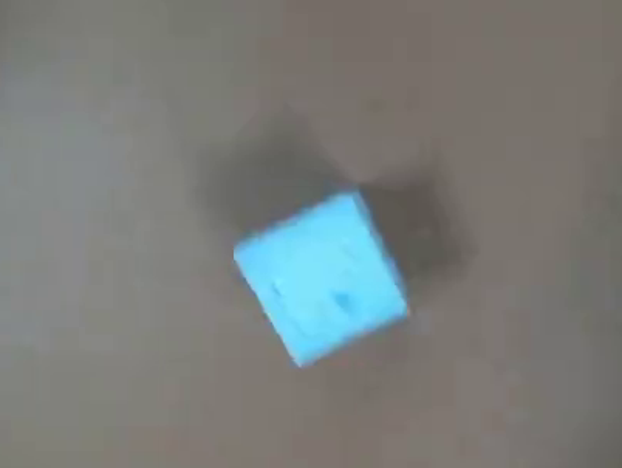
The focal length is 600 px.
Q: Find the distance between the point at (382, 451) and the camera. (in millimetres) Number only.
A: 339
Q: Distance of the point at (560, 104) from the lens (millimetres)? Number only.
A: 301
Q: How far is the point at (215, 244) from where the picture was taken (millimetres)? Number only.
A: 332
Q: Depth estimate for the point at (79, 431), please. (in millimetres) Number only.
A: 357
Q: What is the true 3D distance from the point at (560, 104) to the point at (195, 188) (millimetres)? Number only.
A: 195
Q: Is the point at (602, 434) at less than 200mm from the camera? True or false?
A: False.
